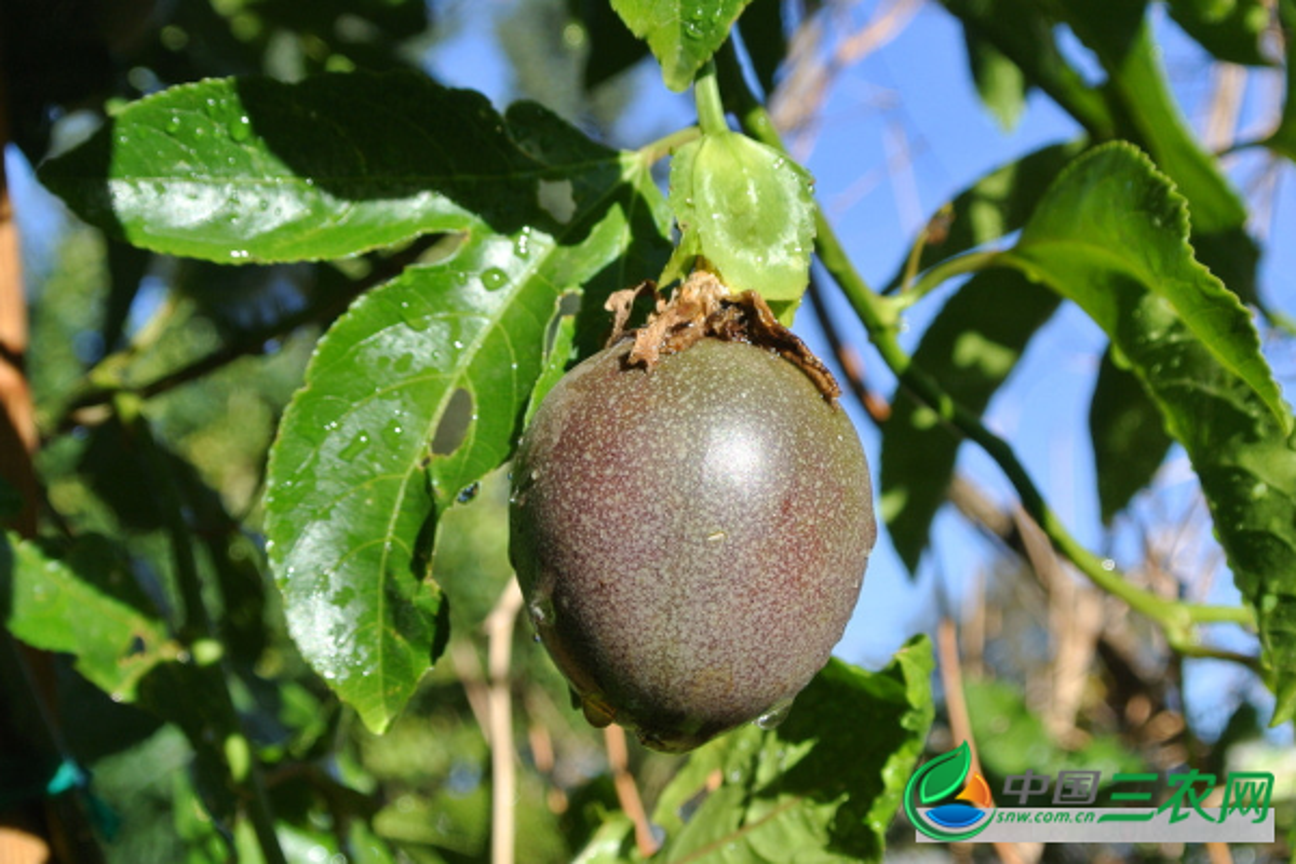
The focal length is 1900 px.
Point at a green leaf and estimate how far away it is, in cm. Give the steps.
Position in the image: (405, 415)
Edges: (301, 649), (582, 139)
Span in the image = sqrt((582 - 301)^2 + (649 - 139)^2) = 582 px
Actual span ≈ 8.7 cm
Distance = focal length * actual span / span in the image = 1900 * 8.7 / 582 = 28.4 cm
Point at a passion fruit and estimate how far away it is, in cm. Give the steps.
Position in the image: (687, 536)
Edges: (679, 748), (700, 342)
Span in the image = sqrt((700 - 679)^2 + (748 - 342)^2) = 407 px
Actual span ≈ 5.4 cm
Distance = focal length * actual span / span in the image = 1900 * 5.4 / 407 = 25.2 cm
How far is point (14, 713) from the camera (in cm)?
29.9
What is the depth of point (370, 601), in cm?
27.8
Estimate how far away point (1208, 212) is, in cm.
35.9
